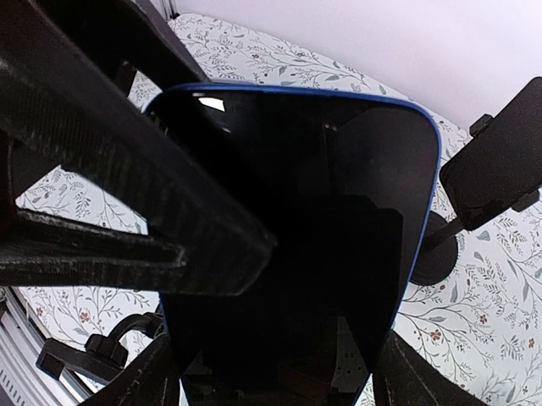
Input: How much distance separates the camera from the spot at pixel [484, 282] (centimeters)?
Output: approx. 34.7 cm
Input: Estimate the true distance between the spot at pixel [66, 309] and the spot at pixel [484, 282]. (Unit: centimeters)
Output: approx. 62.6 cm
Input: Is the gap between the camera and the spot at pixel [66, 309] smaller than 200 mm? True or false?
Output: false
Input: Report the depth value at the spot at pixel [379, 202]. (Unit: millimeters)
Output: approx. 69 mm
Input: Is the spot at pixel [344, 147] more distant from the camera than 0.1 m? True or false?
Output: false
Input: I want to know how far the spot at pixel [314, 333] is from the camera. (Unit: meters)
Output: approx. 0.082 m
